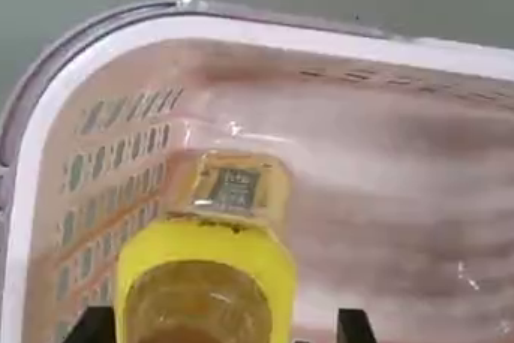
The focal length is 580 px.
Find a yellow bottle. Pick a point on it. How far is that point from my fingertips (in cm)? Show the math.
Where the fingertips would meet: at (228, 331), depth ~ 15.6 cm
Yellow bottle: at (204, 277), depth ~ 17.7 cm
Ahead = object depth - fingertip depth = 17.7 - 15.6 = 2.1 cm
Right of the fingertips ~ -0.8 cm
Down from the fingertips ~ -1.0 cm
Distance = sqrt(ahead**2 + right**2 + down**2) = sqrt(2.1**2 + (-0.8)**2 + (-1.0)**2) = 2.5 cm
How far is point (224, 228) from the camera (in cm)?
19.7
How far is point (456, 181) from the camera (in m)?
0.349
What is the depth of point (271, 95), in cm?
34.5
